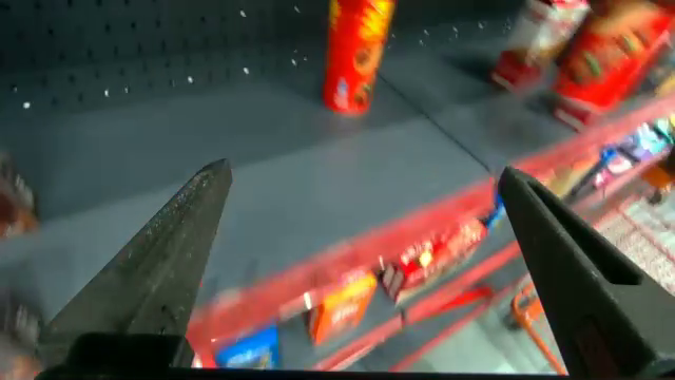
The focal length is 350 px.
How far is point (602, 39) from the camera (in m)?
0.47
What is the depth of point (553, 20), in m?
0.51
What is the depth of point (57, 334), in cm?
6.5
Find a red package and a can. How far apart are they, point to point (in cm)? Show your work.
Red package: pixel (624, 36), depth ≈ 44.9 cm
Can: pixel (360, 17), depth ≈ 37.6 cm
Gap across the image ≈ 35.1 cm
Depth gap = 44.9 − 37.6 = 7.3 cm
Straight-line distance = √(gap across the image² + depth gap²) = √(35.1² + 7.3²) = 35.9 cm
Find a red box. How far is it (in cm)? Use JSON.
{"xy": [435, 257], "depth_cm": 70.0}
